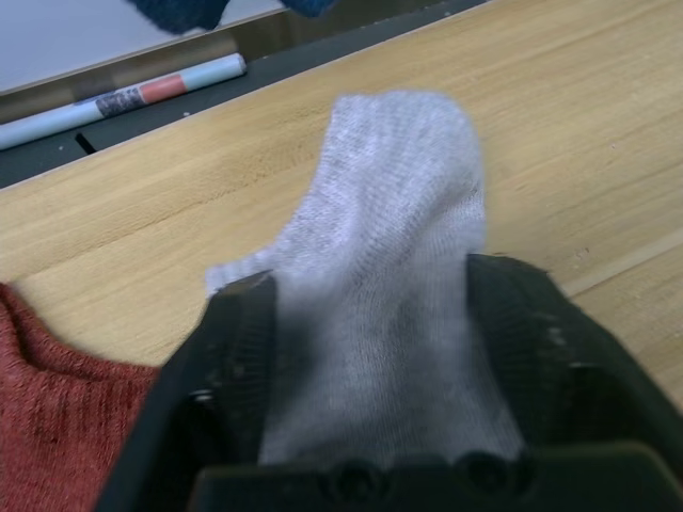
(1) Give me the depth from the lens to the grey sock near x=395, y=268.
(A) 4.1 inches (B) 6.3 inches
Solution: A
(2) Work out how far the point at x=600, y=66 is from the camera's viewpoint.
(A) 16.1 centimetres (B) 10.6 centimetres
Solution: A
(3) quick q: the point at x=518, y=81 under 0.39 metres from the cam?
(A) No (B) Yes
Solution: B
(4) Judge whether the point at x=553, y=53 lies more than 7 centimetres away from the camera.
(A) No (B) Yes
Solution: B
